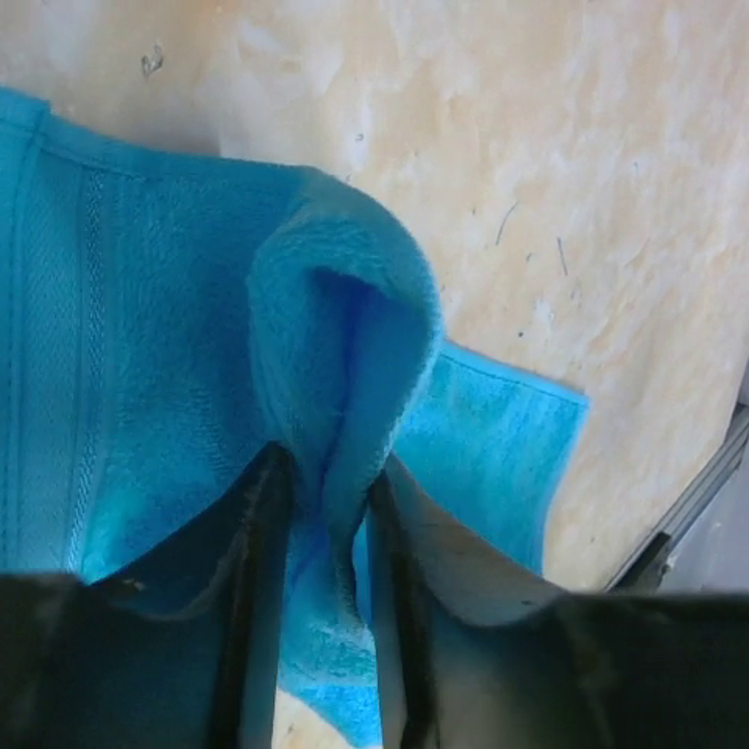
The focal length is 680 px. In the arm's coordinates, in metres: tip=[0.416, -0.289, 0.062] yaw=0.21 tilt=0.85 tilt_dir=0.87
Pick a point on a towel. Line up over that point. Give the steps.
Towel: pixel (184, 300)
Spot straight below the gripper: (270, 430)
Offset right in the picture ~ -0.014 m
Offset up in the picture ~ 0.033 m
Picture right, in the arm's axes = (cos(yaw), sin(yaw)) = (cos(0.21), sin(0.21)) = (0.978, 0.208)
Picture up, in the arm's axes = (-sin(yaw), cos(yaw)) = (-0.208, 0.978)
Move = offset right * picture right + offset up * picture up = -0.014 * (0.978, 0.208) + 0.033 * (-0.208, 0.978) = (-0.021, 0.029) m
Goal = tip + move = (0.416, -0.289) + (-0.021, 0.029) = (0.395, -0.260) m
Length of the move = sqrt((-0.021)**2 + 0.029**2) = 0.036 m
Lined up before the move (within 0.02 m)? 0.036 >= 0.02, so no
